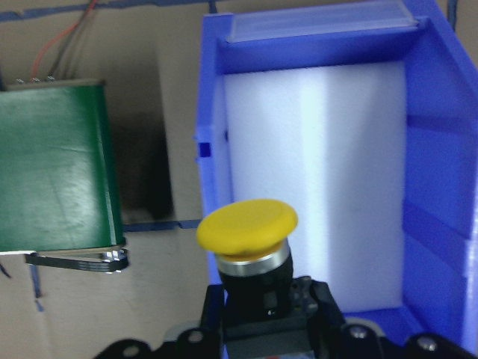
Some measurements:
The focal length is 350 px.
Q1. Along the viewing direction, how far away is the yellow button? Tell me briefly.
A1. The camera depth at the yellow button is 13.5 cm.

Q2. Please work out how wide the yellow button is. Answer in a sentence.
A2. The width across the yellow button works out to 4.1 cm.

